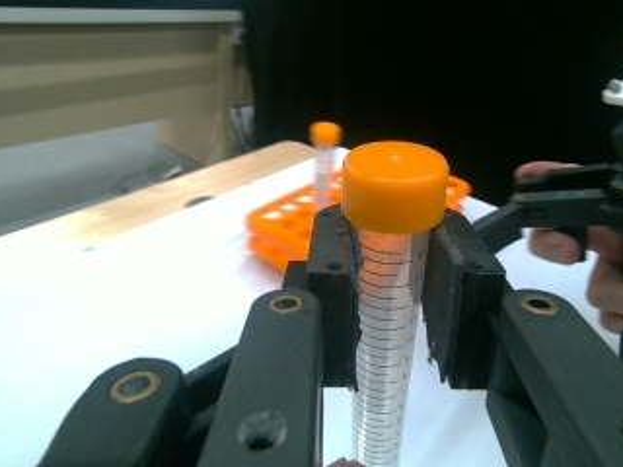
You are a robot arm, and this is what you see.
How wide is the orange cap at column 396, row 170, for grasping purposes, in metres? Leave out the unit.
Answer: 0.02
